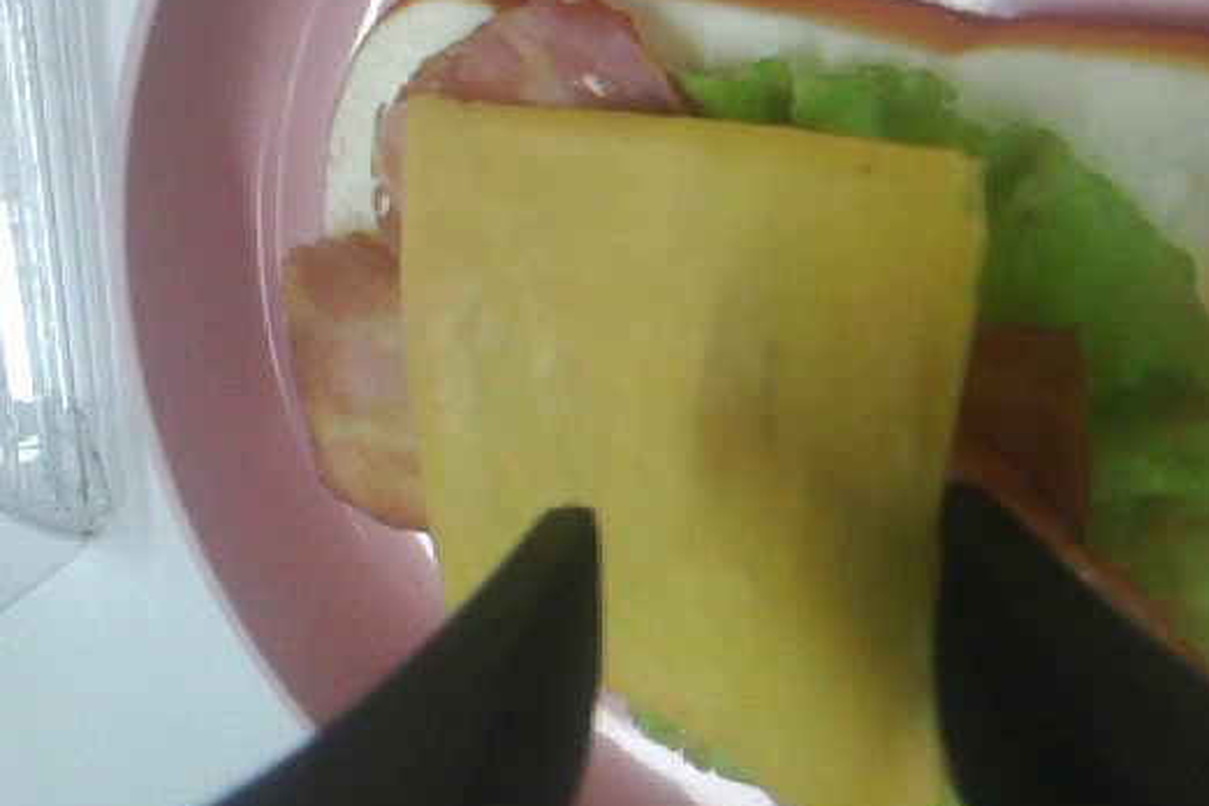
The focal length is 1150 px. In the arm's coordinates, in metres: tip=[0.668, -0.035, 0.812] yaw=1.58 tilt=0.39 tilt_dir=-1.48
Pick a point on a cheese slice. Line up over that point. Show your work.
Cheese slice: at (686, 327)
Spot straight below the gripper: (771, 532)
Gap right in the picture ≈ -0.015 m
Gap up in the picture ≈ 0.017 m
Picture right, in the arm's axes = (cos(yaw), sin(yaw)) = (cos(1.58), sin(1.58)) = (-0.009, 1.000)
Picture up, in the arm's axes = (-sin(yaw), cos(yaw)) = (-1.000, -0.009)
Move = gap right · picture right + gap up · picture up = -0.015 · (-0.009, 1.000) + 0.017 · (-1.000, -0.009) = (-0.017, -0.015) m
New position = tip + move = (0.668, -0.035) + (-0.017, -0.015) = (0.651, -0.050) m
Distance to move = √((-0.017)² + (-0.015)²) = 0.023 m
Lined up before moving (within 0.02 m)? 0.023 ≥ 0.02, so no
